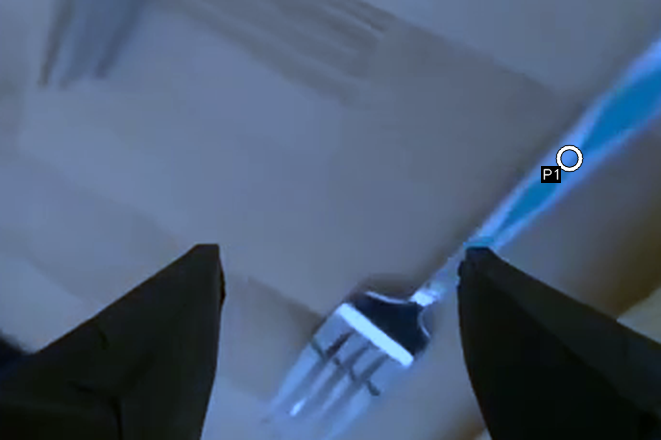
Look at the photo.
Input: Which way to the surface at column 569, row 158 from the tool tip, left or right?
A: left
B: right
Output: B
